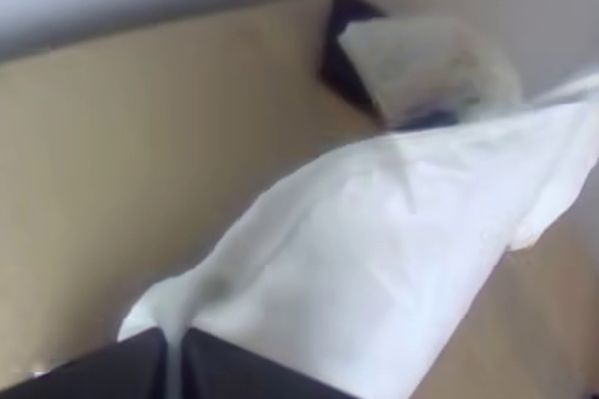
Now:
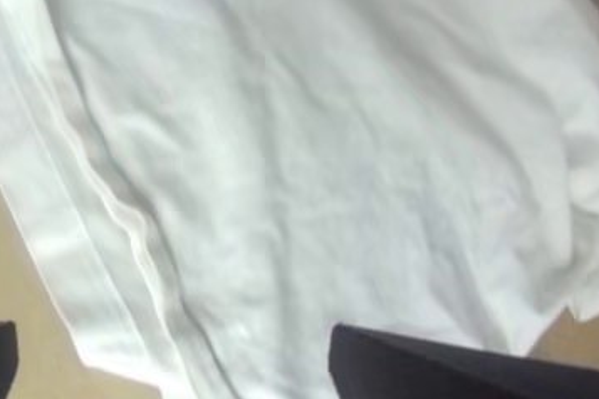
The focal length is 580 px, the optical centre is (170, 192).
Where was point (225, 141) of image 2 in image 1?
out of view
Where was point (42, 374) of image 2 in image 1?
out of view
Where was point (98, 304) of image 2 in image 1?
out of view
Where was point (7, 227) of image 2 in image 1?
out of view
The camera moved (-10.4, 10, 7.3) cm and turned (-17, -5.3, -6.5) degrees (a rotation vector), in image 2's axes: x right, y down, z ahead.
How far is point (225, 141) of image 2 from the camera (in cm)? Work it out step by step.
In image 1: out of view, so can't triangulate
Estimated depth ≈ 30.1 cm
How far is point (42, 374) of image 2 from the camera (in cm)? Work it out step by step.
In image 1: out of view, so can't triangulate
Estimated depth ≈ 24.8 cm
